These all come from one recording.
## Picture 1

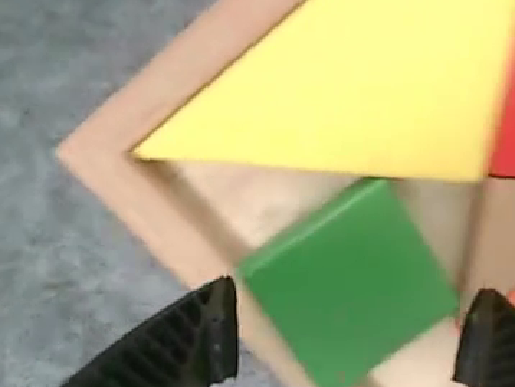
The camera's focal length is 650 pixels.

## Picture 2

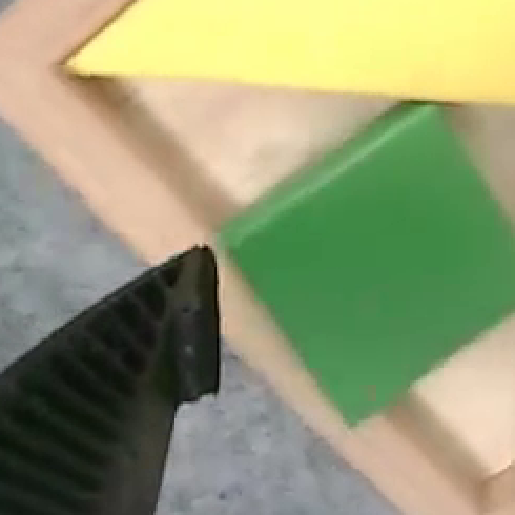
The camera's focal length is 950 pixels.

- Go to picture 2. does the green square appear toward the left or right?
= right
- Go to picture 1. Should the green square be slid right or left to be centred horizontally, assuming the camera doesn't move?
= left
